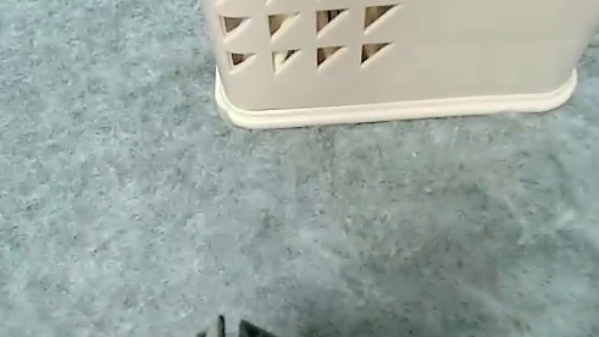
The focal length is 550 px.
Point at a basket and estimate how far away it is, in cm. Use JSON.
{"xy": [404, 57], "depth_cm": 18.9}
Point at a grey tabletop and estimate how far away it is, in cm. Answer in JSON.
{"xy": [39, 192], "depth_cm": 21.0}
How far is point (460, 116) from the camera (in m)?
0.21
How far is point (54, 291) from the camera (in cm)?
19.2
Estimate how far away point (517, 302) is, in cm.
17.7
